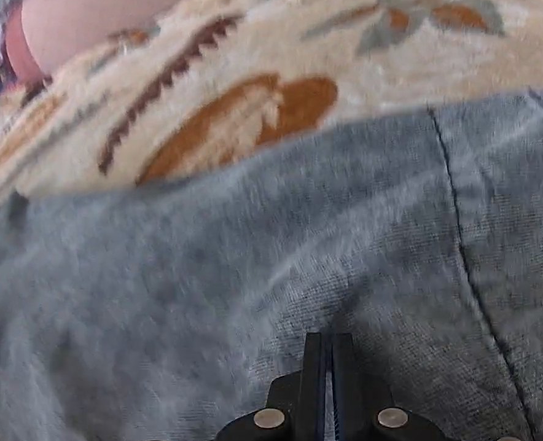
From where this photo was taken, how far away is the spot at pixel (392, 257)?
1: 6.7 cm
2: 12.7 cm
2
From where this photo was taken, how far away is the spot at pixel (85, 366)?
1: 37.4 cm
2: 16.1 cm
3: 24.6 cm
4: 57.1 cm
2
From where this photo was taken, how far away is the spot at pixel (344, 316)?
1: 12.2 cm
2: 24.1 cm
1
From where this photo was taken, how far away is the spot at pixel (66, 226)?
1: 12.9 cm
2: 22.9 cm
2
From where this photo was taken, how far away is the spot at pixel (42, 146)?
1: 24.6 cm
2: 15.9 cm
3: 38.1 cm
3
From where this photo was taken, how far away is the spot at pixel (89, 299)?
1: 29.0 cm
2: 45.7 cm
3: 18.4 cm
3
